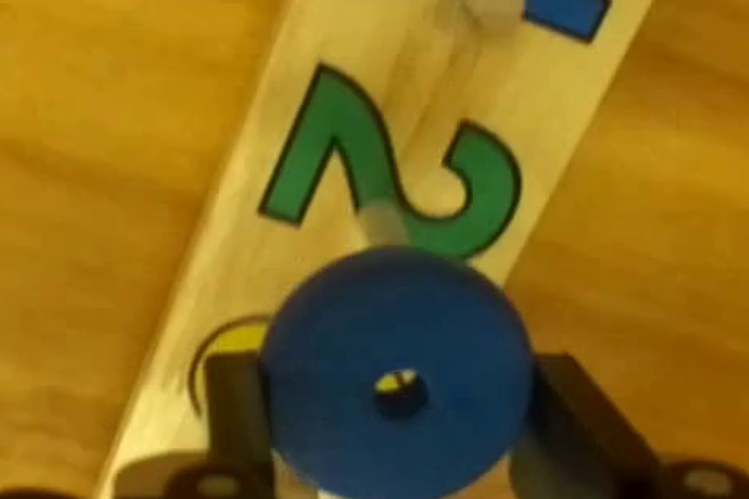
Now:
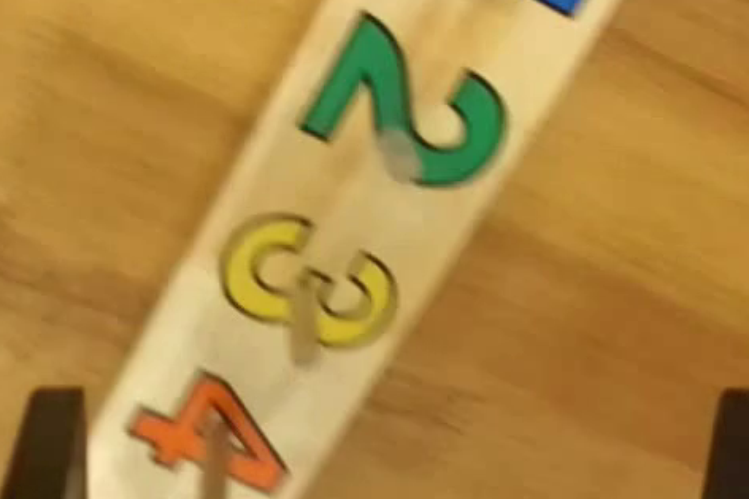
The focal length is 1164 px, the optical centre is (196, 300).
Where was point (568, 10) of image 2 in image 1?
[584, 32]
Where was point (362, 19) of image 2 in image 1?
[321, 74]
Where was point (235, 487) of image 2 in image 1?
out of view
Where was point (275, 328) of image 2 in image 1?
hidden
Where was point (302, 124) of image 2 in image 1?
[263, 207]
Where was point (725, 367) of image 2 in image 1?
out of view
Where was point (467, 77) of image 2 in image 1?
[463, 129]
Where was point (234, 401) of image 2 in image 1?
out of view
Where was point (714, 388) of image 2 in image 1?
out of view
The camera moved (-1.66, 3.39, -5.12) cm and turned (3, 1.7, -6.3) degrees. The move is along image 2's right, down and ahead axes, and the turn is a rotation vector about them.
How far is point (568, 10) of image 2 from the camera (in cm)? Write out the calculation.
Match in image 1: (584, 32)
Lens distortion: small
With the camera's turn undone = (584, 32) rotated by (-3, -1.7, 6.3) degrees = (566, 139)
Disparity in y = 139 - 10 = 129 px
Pixels from centre = 139 - 300 = -161 px
Depth = (focal length * move down - pixels from centre * move ahead) / disparity = (1164 * 3.39 - (-161) * (-5.12)) / 129 = (3945.96 - 824.32) / 129 = 3121.64 / 129 = 24.2 cm
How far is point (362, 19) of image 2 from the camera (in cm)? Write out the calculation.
Match in image 1: (321, 74)
Lens distortion: small
With the camera's turn undone = (321, 74) rotated by (-3, -1.7, 6.3) degrees = (306, 150)
Disparity in y = 150 - 19 = 131 px
Pixels from centre = 150 - 300 = -150 px
Depth = (focal length * move down - pixels from centre * move ahead) / disparity = (1164 * 3.39 - (-150) * (-5.12)) / 131 = (3945.96 - 768) / 131 = 3177.96 / 131 = 24.3 cm
